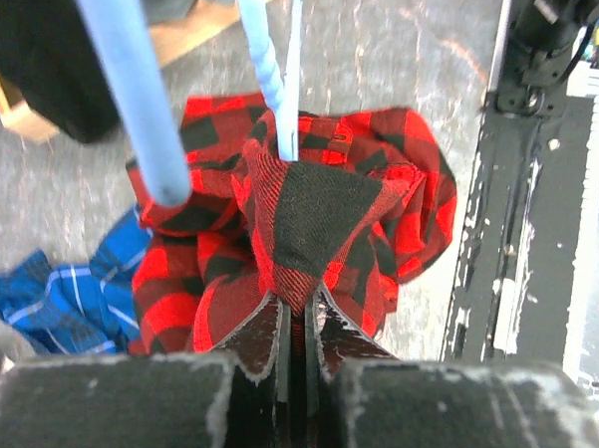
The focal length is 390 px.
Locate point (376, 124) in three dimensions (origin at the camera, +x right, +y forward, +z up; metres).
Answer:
(0.084, 0.427, 0.109)

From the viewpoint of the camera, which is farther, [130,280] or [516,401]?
[130,280]

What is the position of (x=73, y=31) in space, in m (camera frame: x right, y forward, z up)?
(-0.183, 0.315, 0.156)

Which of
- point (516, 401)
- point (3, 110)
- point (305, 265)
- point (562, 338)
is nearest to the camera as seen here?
point (516, 401)

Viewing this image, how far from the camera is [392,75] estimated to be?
1.524ft

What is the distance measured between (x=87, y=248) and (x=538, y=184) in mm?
532

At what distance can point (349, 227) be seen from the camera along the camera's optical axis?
4.67 inches

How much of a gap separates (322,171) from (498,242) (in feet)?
1.18

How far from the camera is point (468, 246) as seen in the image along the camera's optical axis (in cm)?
41.2

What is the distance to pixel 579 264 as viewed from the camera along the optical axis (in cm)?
38.7

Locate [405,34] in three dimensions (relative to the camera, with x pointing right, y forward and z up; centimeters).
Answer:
(12.9, 47.2, 23.2)

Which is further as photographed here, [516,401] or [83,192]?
[83,192]

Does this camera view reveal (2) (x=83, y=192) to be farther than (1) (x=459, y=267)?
Yes

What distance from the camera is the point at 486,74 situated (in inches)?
17.53

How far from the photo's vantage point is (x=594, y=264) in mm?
385

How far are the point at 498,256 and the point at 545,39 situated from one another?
23.3 cm

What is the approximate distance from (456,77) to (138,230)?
0.40 m

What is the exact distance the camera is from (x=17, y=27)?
289 millimetres

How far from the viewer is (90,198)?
500 mm

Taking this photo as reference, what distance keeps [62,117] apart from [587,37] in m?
0.55

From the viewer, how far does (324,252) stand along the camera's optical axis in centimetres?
11.4

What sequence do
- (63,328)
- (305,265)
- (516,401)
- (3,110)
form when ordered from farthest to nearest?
(3,110) > (63,328) > (305,265) > (516,401)

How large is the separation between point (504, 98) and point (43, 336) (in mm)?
590
